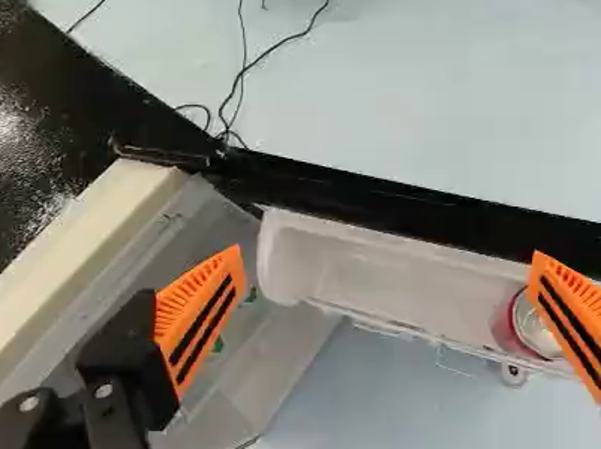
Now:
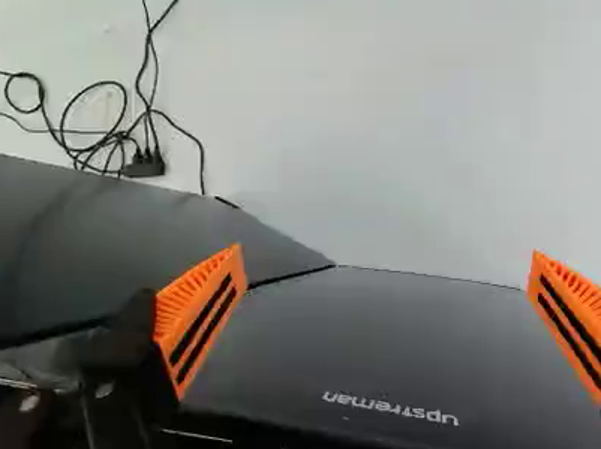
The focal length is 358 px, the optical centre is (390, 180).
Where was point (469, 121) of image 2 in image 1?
[502, 174]
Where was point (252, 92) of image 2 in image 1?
[317, 128]
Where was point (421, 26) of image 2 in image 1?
[467, 94]
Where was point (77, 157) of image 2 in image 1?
hidden
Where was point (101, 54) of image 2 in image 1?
[195, 83]
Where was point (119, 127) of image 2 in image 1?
hidden
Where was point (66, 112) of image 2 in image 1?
hidden
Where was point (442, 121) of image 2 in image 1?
[478, 171]
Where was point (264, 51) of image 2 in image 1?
[333, 98]
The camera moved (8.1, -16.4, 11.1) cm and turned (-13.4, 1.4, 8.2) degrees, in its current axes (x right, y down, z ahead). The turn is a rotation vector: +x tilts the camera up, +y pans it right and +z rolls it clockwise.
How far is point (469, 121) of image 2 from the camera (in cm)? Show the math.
Match in image 1: (502, 174)
Lens distortion: small
With the camera's turn undone = (502, 174) rotated by (13.4, -1.4, -8.2) degrees = (488, 73)
Shift in y = 73 - 121 = -48 px
Pixels from centre = 73 - 180 = -107 px
Depth = (focal length × move down - pixels from centre × move ahead) / shift = (358 × (-16.4) - (-107) × 11.1) / (-48) = (-5871.2 - (-1187.7)) / (-48) = -4683.5 / (-48) = 97.6 cm
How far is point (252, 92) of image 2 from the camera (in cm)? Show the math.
Match in image 1: (317, 128)
Lens distortion: small
With the camera's turn undone = (317, 128) rotated by (13.4, -1.4, -8.2) degrees = (290, 50)
Shift in y = 50 - 92 = -42 px
Pixels from centre = 50 - 180 = -130 px
Depth = (focal length × move down - pixels from centre × move ahead) / shift = (358 × (-16.4) - (-130) × 11.1) / (-42) = (-5871.2 - (-1443)) / (-42) = -4428.2 / (-42) = 105.4 cm
